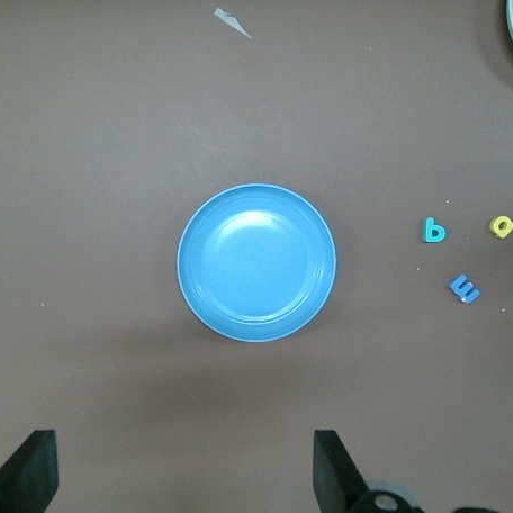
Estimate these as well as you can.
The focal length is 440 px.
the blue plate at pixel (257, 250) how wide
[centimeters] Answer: 19.6 centimeters.
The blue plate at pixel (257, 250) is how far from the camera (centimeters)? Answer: 55.5 centimeters.
